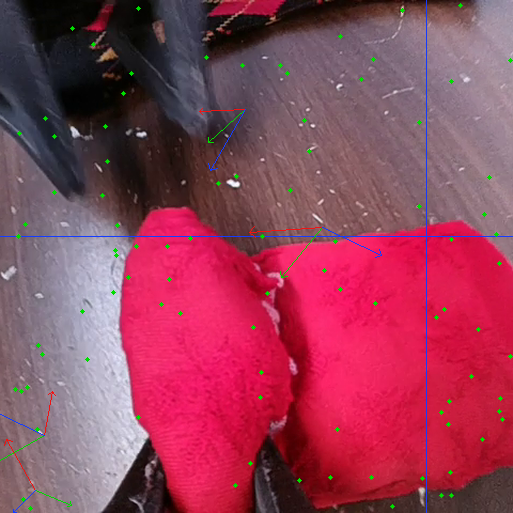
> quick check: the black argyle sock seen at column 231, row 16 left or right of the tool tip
Right
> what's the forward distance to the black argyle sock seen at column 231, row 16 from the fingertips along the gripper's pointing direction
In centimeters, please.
13.1 centimeters
